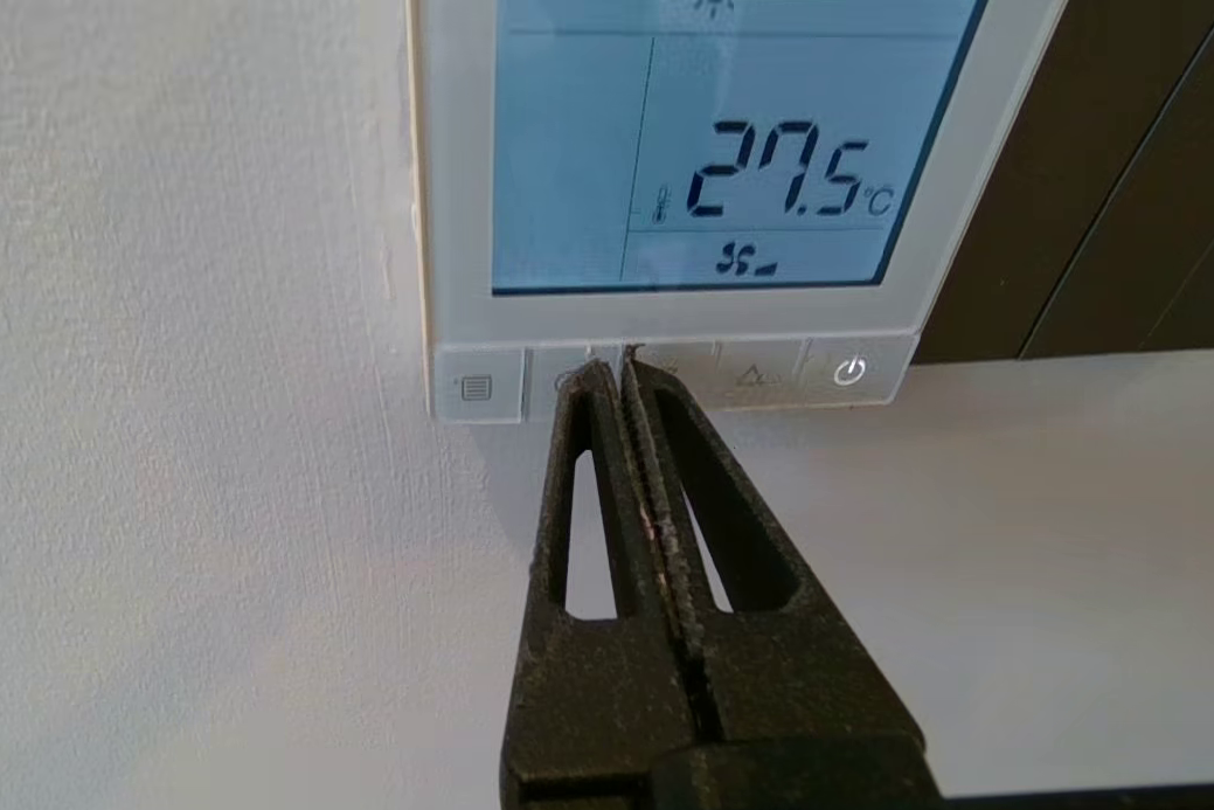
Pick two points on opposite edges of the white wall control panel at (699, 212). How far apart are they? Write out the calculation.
Actual size ≈ 8.8 cm
Endpoints: (421, 212), (973, 212)
Size in the image = 973 − 421 = 552 px
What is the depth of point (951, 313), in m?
0.141
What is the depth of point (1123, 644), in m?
0.237
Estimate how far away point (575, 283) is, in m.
0.121
